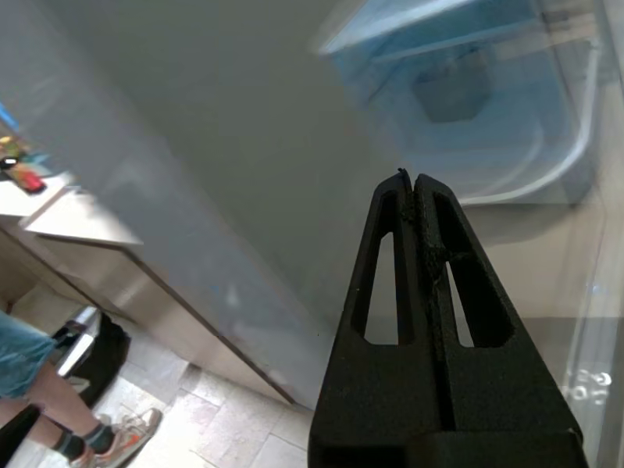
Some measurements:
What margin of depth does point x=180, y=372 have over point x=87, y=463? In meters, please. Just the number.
0.45
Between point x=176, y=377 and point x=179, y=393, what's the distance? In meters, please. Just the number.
0.10
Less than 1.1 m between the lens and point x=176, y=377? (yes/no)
no
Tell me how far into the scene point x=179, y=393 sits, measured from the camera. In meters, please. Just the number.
2.33
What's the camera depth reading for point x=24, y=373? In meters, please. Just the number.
1.60
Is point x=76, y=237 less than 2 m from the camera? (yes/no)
yes
